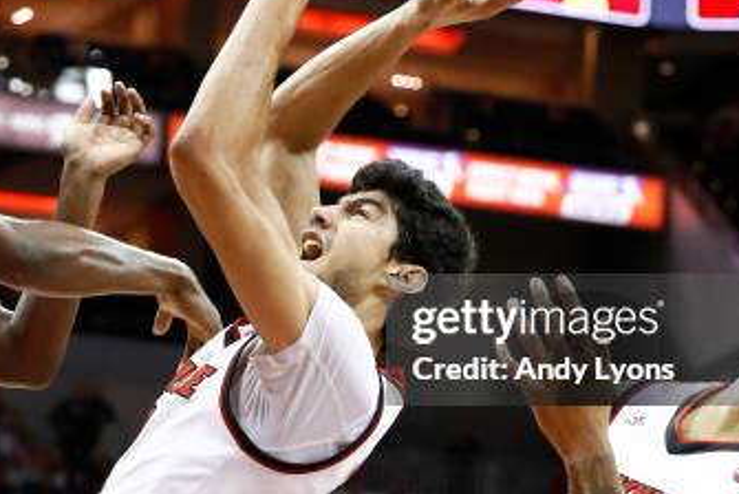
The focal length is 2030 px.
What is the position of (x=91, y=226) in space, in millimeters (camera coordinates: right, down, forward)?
(-641, -48, 4665)

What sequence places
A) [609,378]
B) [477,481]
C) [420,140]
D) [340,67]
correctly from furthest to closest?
[420,140], [477,481], [340,67], [609,378]

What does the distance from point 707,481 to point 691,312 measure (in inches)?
71.3

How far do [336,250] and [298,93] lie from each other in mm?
528

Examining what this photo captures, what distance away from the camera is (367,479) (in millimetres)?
18449

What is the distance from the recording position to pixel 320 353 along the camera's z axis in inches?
159

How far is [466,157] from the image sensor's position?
77.3 feet

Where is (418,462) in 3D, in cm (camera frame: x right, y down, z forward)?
(46, 205, 1951)

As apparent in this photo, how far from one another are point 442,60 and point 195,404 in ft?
84.7

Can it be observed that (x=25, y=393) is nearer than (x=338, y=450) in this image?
No

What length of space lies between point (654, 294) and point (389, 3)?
21.2 metres

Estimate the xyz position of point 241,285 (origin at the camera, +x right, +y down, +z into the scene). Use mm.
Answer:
(-245, 74, 3883)

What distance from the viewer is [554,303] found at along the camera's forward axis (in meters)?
3.31

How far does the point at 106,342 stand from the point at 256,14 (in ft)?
57.5

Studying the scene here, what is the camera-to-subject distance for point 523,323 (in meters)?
3.48

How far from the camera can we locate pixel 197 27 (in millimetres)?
26225

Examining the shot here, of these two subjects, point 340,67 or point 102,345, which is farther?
point 102,345

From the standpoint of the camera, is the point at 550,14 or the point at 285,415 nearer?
the point at 285,415

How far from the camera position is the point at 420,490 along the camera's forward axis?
18.9 metres

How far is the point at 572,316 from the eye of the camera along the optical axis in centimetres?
329

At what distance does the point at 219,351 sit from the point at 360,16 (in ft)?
77.3

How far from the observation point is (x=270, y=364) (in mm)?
4046

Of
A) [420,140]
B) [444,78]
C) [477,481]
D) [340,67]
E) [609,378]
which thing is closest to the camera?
[609,378]
